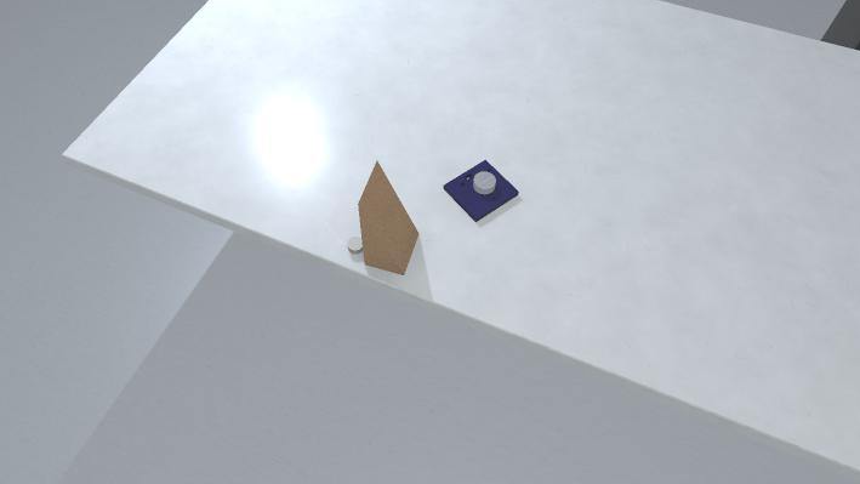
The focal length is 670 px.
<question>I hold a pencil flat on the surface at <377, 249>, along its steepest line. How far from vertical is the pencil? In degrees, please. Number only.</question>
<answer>0</answer>
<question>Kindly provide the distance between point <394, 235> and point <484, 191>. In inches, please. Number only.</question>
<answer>7</answer>
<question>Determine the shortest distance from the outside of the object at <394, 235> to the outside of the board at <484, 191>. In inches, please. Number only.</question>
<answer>3</answer>
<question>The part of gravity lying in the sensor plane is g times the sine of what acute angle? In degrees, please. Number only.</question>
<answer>32</answer>
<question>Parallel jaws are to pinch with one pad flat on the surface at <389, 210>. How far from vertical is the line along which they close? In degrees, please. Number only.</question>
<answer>69</answer>
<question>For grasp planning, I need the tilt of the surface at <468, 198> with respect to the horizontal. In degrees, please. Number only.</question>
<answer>1</answer>
